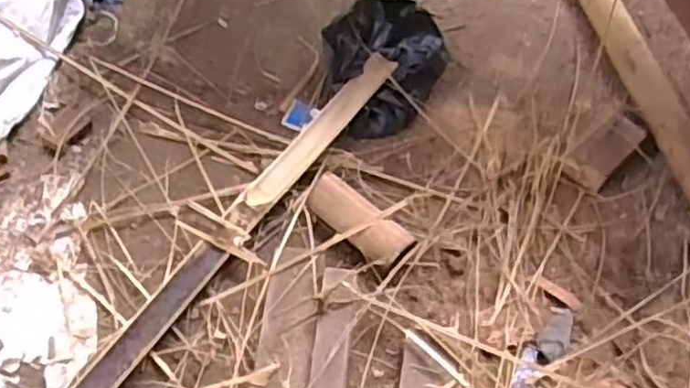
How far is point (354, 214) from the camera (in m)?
0.84
